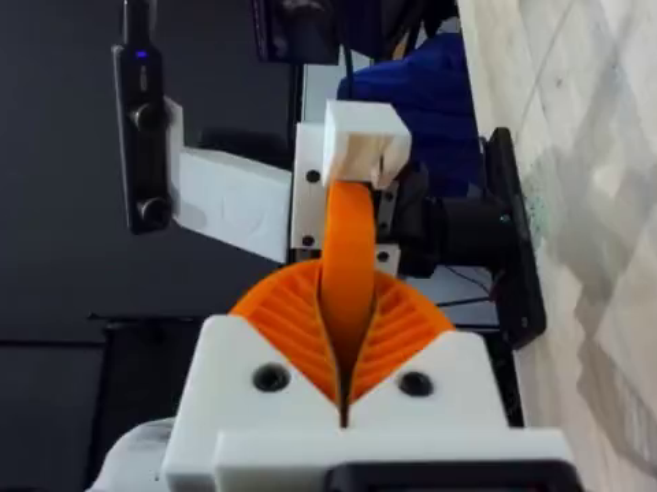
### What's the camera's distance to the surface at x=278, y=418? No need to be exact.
It's roughly 5 in from the lens.

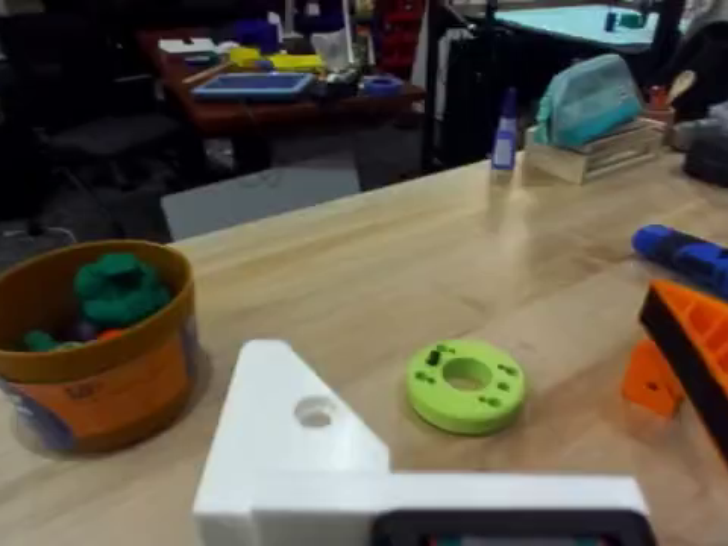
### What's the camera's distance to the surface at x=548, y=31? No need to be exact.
It's roughly 83 in from the lens.

